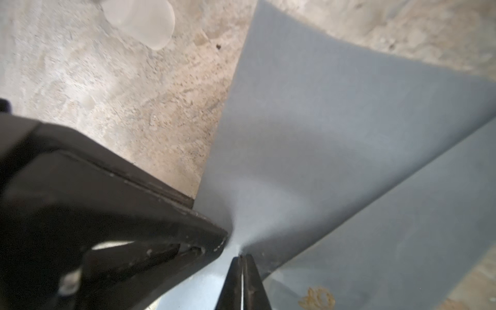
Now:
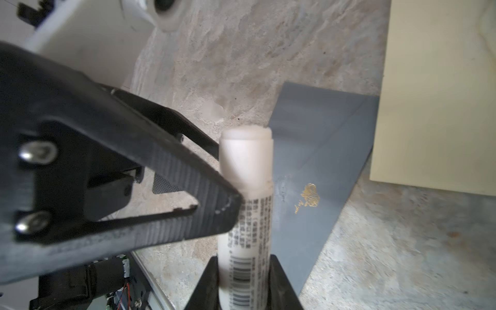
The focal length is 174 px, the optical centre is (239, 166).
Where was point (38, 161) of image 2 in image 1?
moved
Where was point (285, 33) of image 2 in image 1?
out of view
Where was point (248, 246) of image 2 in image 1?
moved
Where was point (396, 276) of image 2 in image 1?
out of view
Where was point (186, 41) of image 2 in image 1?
out of view
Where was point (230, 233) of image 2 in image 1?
moved
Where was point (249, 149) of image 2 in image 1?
moved
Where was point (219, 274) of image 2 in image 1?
moved
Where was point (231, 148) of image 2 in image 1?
moved
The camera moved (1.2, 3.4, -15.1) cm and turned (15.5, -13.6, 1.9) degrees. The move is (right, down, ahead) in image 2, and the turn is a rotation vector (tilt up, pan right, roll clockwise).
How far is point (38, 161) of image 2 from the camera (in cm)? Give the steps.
Match in image 1: it moved, so can't triangulate
Estimated depth ~ 5.3 cm
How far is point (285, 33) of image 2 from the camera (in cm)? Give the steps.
Match in image 1: out of view, so can't triangulate
Estimated depth ~ 22.3 cm
